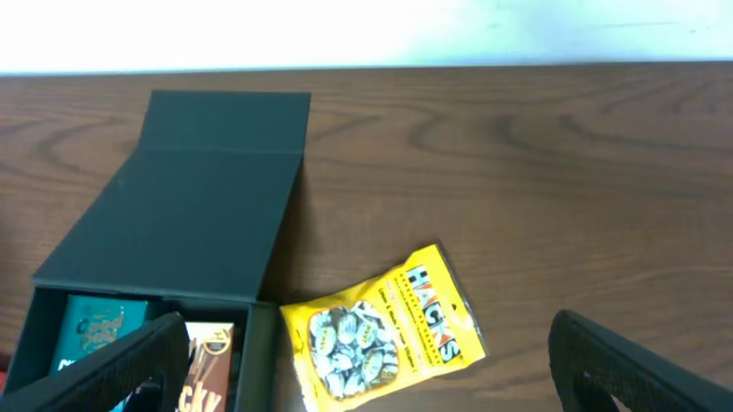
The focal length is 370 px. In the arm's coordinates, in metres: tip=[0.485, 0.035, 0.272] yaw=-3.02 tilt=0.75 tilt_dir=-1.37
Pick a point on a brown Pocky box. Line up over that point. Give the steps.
Brown Pocky box: pixel (212, 379)
Where the gripper would land: (386, 330)
Offset right in the picture: about -0.155 m
Offset up in the picture: about -0.043 m
Picture right, in the arm's axes = (cos(yaw), sin(yaw)) = (cos(-3.02), sin(-3.02)) = (-0.993, -0.121)
Picture up, in the arm's axes = (-sin(yaw), cos(yaw)) = (0.121, -0.993)
Move = offset right * picture right + offset up * picture up = -0.155 * (-0.993, -0.121) + (-0.043) * (0.121, -0.993) = (0.149, 0.061) m
Target = tip + move = (0.485, 0.035) + (0.149, 0.061) = (0.634, 0.096) m
Distance to move = sqrt(0.149^2 + 0.061^2) = 0.161 m
Lined up to begin with (within 0.02 m)? 0.161 >= 0.02, so no
